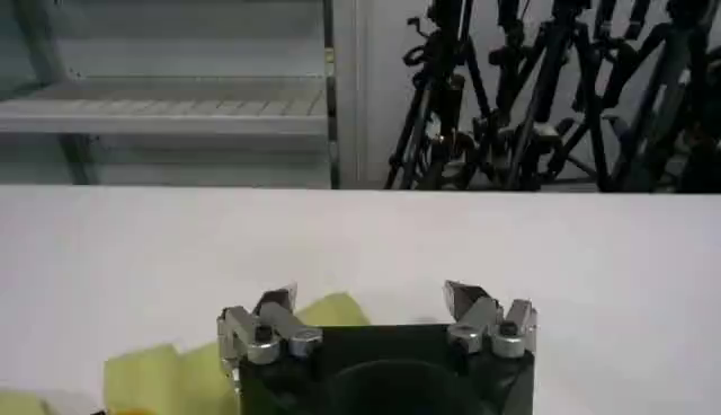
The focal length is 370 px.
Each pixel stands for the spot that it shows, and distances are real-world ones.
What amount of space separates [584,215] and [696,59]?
825mm

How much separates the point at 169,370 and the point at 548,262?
27.0 centimetres

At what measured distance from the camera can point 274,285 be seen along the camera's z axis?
272 mm

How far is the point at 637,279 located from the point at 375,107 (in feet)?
3.52

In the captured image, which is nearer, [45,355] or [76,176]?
[45,355]

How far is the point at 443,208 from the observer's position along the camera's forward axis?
0.36 metres

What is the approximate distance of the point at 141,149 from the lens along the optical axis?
4.002 ft

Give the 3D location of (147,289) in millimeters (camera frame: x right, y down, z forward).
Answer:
(-159, 54, 270)

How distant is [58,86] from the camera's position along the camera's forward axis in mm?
1084

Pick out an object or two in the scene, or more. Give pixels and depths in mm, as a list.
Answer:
- fabric (181, 378): 204 mm

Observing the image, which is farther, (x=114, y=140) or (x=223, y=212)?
(x=114, y=140)

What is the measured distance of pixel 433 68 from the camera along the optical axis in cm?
79.5

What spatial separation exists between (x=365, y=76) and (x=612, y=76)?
70.4 centimetres

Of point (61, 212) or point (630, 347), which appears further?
point (61, 212)

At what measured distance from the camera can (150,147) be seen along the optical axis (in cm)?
121.4

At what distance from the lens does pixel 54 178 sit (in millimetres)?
1216

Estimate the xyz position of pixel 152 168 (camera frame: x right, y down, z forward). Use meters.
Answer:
(-0.717, -0.155, 1.252)

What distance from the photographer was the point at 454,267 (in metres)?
0.29
